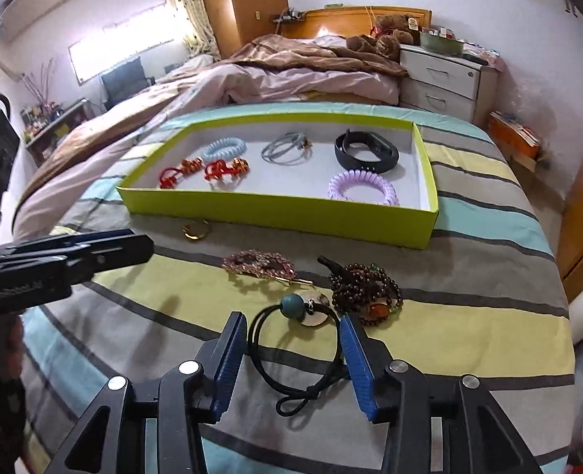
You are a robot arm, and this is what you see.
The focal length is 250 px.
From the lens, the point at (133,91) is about 184.5cm away.
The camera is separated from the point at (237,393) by 10.6cm.
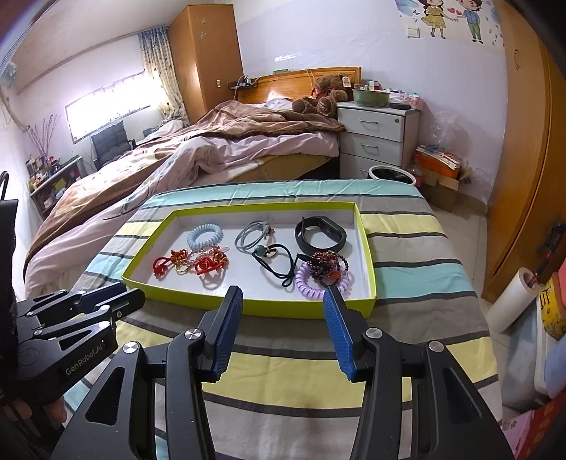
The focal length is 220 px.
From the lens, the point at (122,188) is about 70.1cm away.
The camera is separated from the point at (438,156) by 98.6cm.
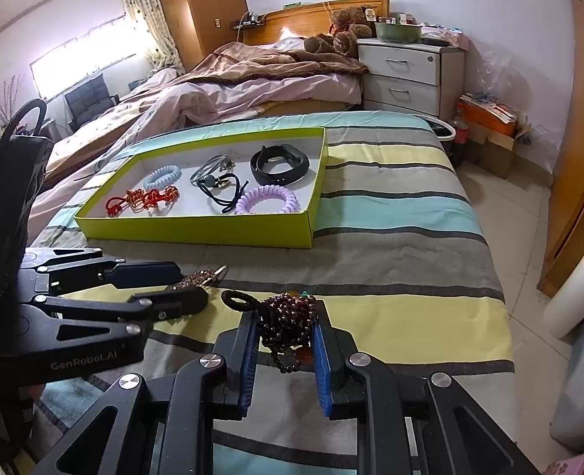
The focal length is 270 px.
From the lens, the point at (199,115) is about 80.4cm away.
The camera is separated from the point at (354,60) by 102.2cm.
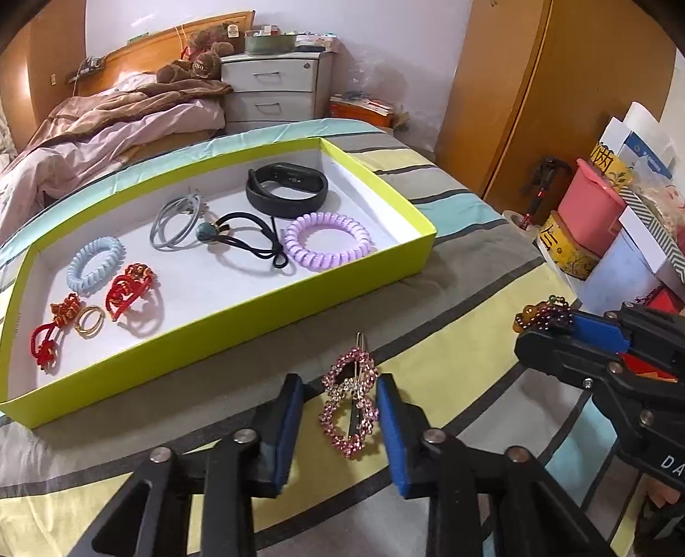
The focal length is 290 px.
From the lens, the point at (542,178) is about 68.1cm away.
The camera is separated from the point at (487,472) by 5.8cm.
